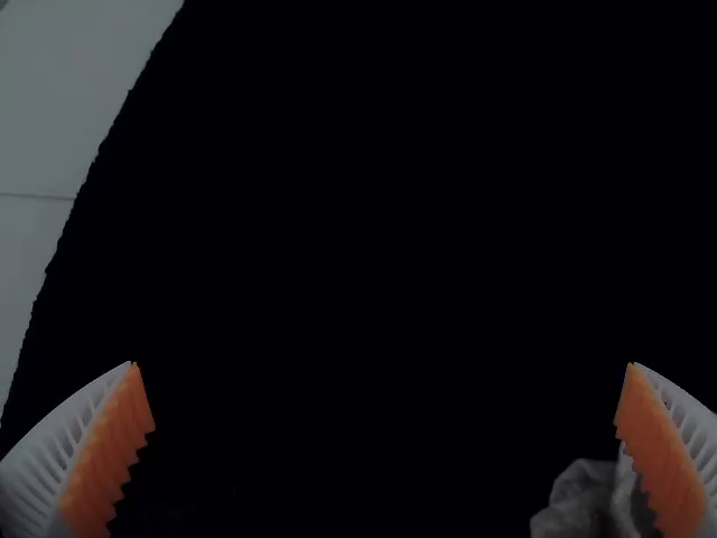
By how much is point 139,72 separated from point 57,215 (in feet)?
0.352

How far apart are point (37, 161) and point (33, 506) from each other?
0.879 feet

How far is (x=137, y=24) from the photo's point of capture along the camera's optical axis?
34.8 centimetres

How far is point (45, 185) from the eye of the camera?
27.6 cm

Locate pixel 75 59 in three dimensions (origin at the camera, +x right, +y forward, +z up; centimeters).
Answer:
(-20.6, 32.8, 14.4)

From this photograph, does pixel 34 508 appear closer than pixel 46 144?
Yes

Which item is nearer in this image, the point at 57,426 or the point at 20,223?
the point at 57,426

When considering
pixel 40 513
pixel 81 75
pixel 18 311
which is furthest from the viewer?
pixel 81 75

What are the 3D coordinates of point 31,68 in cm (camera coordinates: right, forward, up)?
(-24.3, 32.4, 14.3)

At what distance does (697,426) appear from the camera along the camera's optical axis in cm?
9.2

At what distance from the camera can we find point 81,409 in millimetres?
102

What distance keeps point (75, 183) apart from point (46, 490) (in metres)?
0.238

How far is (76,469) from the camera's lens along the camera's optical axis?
3.50 inches

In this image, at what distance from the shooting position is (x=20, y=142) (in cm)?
29.0

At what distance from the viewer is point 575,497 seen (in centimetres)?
20.3

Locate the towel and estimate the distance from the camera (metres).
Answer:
(578, 504), 0.198 metres

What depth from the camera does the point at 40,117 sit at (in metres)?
0.302

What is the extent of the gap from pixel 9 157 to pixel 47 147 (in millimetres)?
28
